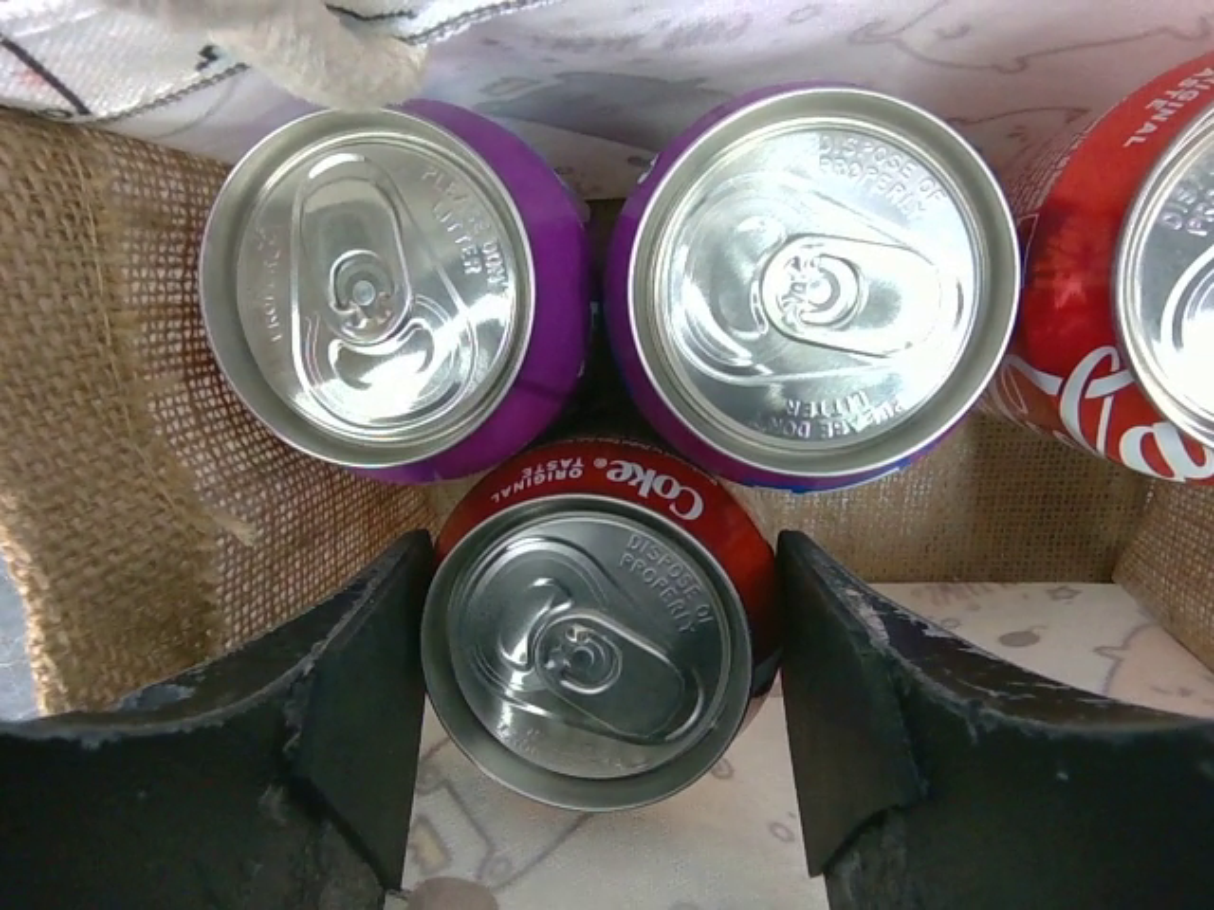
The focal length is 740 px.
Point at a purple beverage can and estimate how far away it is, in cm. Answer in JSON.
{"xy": [816, 260], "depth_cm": 10.3}
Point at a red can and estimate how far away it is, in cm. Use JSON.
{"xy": [600, 649], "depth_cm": 11.5}
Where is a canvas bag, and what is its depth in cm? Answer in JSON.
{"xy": [165, 531], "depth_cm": 10.8}
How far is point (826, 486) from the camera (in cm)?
11.5
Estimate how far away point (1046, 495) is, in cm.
21.1
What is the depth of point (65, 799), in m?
0.048
